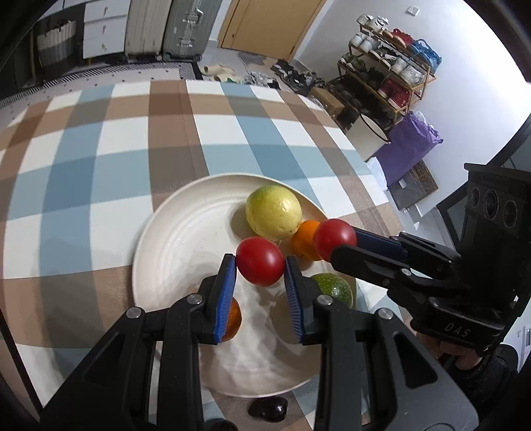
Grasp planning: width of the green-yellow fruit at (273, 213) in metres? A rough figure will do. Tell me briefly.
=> Close to 0.05 meters.
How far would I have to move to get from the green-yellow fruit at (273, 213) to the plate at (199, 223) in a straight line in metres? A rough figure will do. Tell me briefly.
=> About 0.06 meters.
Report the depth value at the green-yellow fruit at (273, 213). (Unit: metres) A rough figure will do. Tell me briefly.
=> 0.16 meters from the camera.
